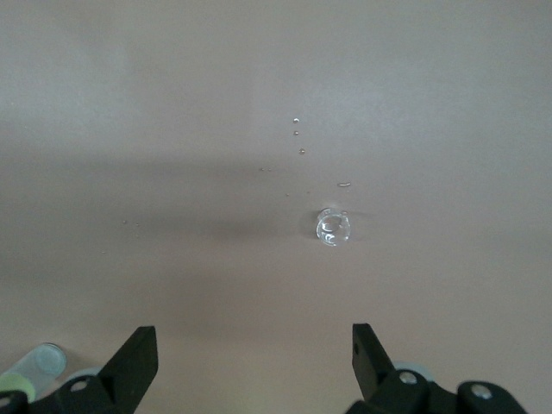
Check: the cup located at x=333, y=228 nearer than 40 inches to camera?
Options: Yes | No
Yes
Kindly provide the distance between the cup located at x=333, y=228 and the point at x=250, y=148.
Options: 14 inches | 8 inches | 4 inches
8 inches
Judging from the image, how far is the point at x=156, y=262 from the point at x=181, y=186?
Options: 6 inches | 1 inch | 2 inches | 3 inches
6 inches
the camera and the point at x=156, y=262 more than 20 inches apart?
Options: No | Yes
Yes
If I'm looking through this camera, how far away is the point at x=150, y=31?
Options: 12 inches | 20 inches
20 inches
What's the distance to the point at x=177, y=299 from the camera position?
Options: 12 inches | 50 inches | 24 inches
24 inches
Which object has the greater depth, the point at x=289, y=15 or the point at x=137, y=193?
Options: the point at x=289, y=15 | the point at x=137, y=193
the point at x=137, y=193
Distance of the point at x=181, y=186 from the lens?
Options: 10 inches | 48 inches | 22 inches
22 inches
